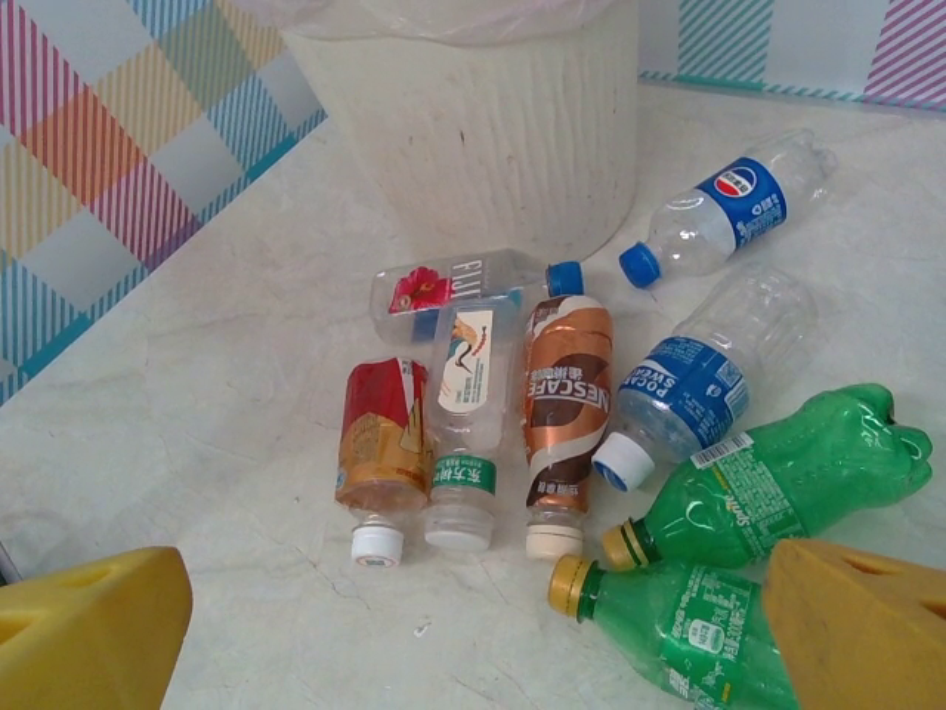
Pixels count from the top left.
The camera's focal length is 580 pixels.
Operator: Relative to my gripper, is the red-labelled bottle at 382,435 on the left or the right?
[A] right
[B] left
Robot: [B]
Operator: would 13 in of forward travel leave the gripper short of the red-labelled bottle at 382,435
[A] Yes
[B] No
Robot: [B]
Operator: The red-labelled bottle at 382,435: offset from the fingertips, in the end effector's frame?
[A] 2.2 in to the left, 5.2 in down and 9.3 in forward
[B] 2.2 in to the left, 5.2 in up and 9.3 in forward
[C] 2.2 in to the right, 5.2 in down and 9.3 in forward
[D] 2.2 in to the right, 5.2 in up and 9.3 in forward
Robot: [A]
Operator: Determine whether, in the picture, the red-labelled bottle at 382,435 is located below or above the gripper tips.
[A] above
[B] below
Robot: [A]
